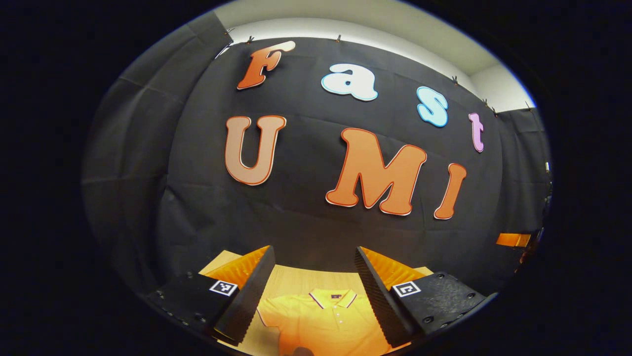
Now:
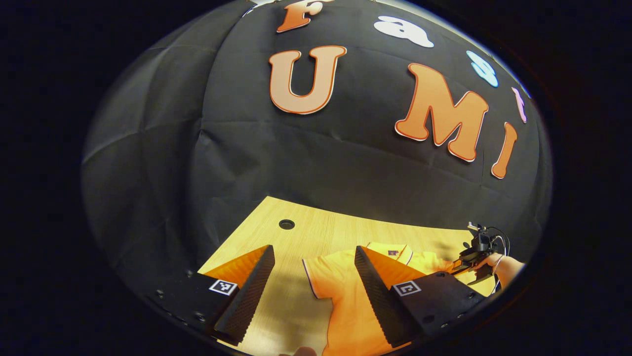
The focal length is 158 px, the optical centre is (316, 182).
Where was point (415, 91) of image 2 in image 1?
[346, 159]
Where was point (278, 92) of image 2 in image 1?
[231, 161]
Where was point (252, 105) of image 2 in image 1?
[209, 171]
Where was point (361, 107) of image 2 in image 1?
[296, 180]
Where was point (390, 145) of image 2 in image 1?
[324, 212]
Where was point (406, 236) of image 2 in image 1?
[351, 282]
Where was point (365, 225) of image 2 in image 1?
[310, 275]
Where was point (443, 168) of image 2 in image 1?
[377, 225]
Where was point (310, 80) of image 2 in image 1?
[256, 153]
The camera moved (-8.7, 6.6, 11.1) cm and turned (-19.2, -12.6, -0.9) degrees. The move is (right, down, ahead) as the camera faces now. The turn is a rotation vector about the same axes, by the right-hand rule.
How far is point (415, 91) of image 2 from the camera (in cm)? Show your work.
Same point in image 1: (346, 159)
Lens distortion: too large to triangulate
Depth by eye: about 33.9 cm
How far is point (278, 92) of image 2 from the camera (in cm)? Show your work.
Same point in image 1: (231, 161)
Lens distortion: too large to triangulate
Depth by eye: about 45.7 cm
